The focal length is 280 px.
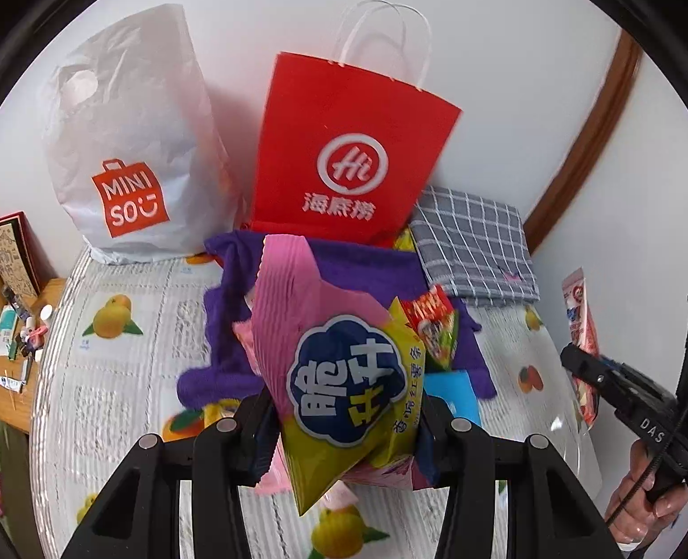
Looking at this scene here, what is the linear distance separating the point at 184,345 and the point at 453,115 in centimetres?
41.4

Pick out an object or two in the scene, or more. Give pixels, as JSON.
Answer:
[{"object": "white Miniso plastic bag", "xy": [128, 149]}]

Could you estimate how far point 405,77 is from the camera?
1.060 feet

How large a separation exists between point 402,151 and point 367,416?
1.039 feet

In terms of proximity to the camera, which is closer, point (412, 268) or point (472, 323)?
point (472, 323)

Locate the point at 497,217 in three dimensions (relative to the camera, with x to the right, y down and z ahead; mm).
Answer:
(339, -143, 531)

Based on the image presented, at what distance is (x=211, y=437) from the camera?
64mm

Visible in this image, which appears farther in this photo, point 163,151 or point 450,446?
point 163,151

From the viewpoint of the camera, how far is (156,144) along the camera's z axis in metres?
0.20

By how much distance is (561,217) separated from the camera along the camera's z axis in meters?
0.56

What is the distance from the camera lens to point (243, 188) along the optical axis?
0.42 m

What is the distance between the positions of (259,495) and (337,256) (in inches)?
12.65

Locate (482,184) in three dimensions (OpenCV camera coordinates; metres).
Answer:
(0.296, -0.209, 0.513)

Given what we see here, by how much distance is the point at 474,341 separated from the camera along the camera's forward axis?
13.64 inches

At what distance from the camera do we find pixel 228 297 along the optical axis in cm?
28.4

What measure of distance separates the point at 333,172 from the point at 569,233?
0.64m

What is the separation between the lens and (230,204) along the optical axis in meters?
0.34

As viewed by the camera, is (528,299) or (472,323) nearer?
(472,323)
